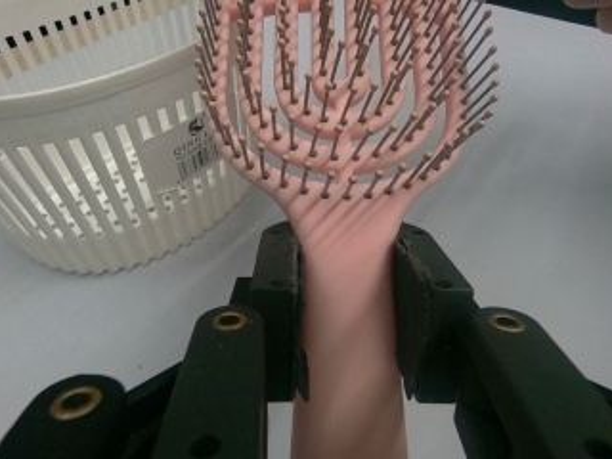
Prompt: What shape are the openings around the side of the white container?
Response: They are narrow, elongated slots.

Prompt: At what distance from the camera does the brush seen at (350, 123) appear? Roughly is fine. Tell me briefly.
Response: Looks like 0.09 m.

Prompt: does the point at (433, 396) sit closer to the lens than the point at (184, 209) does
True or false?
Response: true

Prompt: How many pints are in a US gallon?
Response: 8 pints

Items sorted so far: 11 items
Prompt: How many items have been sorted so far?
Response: 11 items have been sorted so far.

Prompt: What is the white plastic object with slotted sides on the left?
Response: It is a plastic basket.

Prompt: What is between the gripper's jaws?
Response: The gripper is holding the handle of a pink hairbrush.

